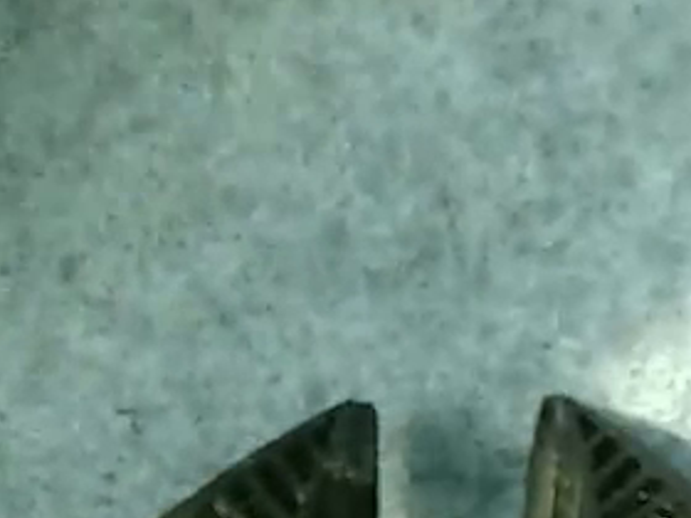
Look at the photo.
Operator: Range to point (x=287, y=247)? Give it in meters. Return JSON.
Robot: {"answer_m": 0.129}
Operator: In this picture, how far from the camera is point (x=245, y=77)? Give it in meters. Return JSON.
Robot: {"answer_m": 0.129}
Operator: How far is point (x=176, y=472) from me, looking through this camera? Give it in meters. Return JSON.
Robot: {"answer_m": 0.135}
